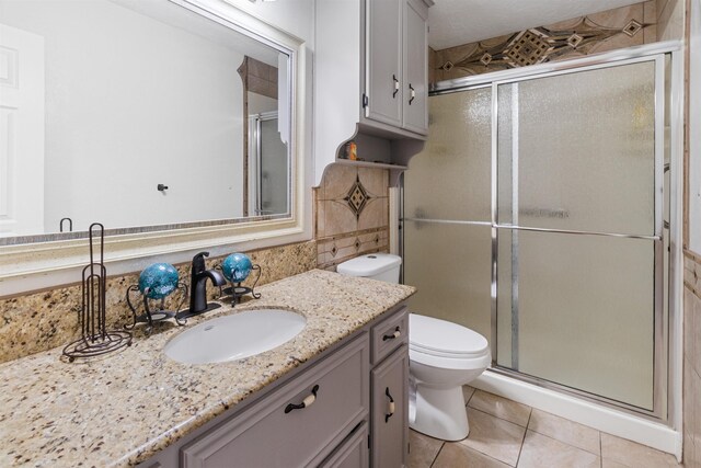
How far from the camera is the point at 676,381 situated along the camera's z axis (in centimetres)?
167

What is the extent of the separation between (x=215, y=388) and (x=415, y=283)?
1908 mm

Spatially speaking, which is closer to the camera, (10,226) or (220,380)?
(220,380)

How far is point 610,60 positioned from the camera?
176 centimetres

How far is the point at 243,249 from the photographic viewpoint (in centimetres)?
139

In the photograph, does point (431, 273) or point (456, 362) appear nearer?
point (456, 362)

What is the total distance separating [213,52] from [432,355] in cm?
155

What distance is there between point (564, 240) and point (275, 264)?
156cm

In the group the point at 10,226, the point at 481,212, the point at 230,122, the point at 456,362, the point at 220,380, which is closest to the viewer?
the point at 220,380

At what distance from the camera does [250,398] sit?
2.38 feet

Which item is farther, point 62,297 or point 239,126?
point 239,126

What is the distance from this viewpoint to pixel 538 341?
2.05 m

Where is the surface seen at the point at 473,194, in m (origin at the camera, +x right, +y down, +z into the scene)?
(0.77, -0.25, 2.19)

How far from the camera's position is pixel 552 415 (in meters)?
1.95

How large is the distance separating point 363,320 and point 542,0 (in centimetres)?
211

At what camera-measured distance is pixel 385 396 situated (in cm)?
122

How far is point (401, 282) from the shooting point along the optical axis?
2.47m

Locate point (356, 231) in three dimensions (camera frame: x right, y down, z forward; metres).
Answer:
(0.03, -0.01, 2.03)

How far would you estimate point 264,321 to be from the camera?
3.88 ft

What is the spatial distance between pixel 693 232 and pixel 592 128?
0.71 metres

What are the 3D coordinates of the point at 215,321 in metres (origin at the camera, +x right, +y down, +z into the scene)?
(-0.42, 0.27, 1.09)

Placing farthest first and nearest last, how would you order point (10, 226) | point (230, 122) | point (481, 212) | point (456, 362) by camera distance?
1. point (481, 212)
2. point (456, 362)
3. point (230, 122)
4. point (10, 226)

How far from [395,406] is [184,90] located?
1.34 m
